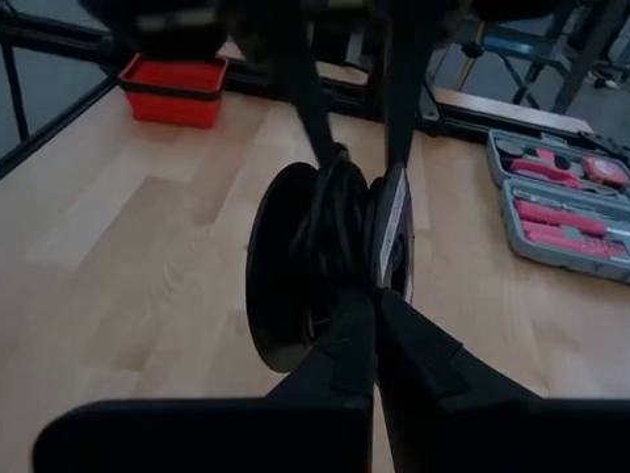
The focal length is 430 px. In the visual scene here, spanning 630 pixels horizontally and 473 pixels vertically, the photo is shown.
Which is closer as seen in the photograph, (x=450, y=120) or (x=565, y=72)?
(x=450, y=120)

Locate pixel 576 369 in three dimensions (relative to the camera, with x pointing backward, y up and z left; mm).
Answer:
(-342, -110, -217)

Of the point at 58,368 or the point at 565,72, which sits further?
the point at 565,72

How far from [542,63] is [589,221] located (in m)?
2.651

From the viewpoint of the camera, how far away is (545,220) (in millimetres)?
464

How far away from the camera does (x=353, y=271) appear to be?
119mm

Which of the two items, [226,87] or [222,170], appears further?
[226,87]

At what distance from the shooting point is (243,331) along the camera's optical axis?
0.323 metres

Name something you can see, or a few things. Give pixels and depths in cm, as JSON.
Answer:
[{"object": "round black disc", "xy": [286, 275], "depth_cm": 13.1}]

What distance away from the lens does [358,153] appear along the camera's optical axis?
1.773 ft

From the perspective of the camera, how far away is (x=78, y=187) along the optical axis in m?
0.414

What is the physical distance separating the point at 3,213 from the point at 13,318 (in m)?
0.120

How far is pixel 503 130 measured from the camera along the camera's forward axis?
61.3 cm

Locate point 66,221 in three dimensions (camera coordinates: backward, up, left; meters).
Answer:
(-0.380, 0.013, 0.216)

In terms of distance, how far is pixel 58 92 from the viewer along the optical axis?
58.3 centimetres

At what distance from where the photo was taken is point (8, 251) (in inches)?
13.63

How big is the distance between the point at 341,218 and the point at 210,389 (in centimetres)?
21.0

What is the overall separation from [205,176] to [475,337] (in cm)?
30.9
